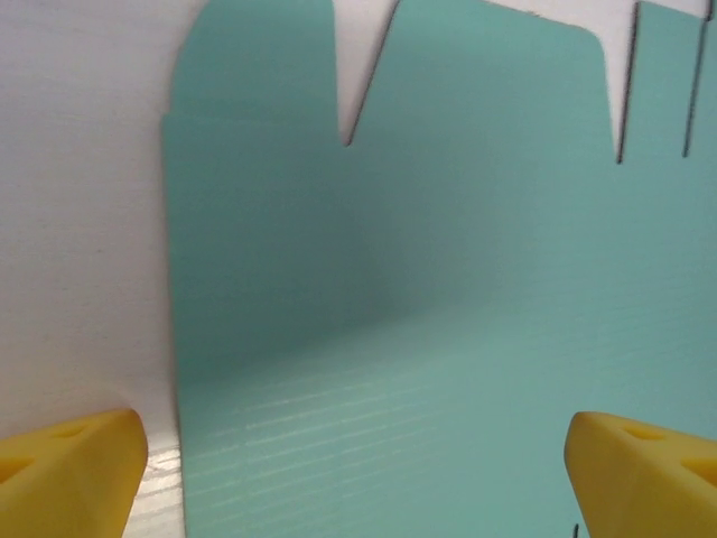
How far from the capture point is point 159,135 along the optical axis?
86 millimetres

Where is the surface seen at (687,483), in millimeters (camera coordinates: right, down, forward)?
(48, 31, 63)

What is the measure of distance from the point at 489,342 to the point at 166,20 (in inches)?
4.77

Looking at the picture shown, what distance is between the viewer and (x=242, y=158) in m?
0.094

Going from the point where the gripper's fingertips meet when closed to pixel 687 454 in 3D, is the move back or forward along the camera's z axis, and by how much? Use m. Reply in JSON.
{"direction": "back", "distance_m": 0.022}

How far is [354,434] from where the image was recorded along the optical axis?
0.400ft

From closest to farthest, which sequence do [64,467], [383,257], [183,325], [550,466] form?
1. [64,467]
2. [183,325]
3. [383,257]
4. [550,466]

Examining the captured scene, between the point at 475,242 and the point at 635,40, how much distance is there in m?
0.094

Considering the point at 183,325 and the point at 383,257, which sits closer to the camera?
the point at 183,325

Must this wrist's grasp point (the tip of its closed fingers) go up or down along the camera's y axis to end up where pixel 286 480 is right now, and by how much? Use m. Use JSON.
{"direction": "down", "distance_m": 0.021}

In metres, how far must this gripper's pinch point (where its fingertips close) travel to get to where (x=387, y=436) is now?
0.038

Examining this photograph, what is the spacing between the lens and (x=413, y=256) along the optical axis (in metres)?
0.121

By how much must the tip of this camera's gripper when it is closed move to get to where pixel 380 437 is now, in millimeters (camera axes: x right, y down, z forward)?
(5, 14, 34)

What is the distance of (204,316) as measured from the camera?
0.096 metres

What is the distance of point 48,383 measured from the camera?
0.084 metres

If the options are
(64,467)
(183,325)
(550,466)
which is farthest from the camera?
(550,466)

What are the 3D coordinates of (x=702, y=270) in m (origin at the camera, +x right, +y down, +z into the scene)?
(0.159, 0.001, 0.199)

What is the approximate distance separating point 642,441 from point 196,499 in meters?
0.095

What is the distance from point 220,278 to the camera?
0.316 feet

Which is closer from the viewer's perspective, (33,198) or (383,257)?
(33,198)

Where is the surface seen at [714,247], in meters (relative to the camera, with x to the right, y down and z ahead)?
(0.166, -0.010, 0.200)

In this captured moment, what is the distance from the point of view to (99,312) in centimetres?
8.6

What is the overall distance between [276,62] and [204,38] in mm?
15

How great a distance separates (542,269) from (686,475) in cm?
8.8

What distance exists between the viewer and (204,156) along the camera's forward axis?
91 millimetres

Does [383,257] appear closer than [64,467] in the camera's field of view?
No

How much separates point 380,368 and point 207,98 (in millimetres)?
80
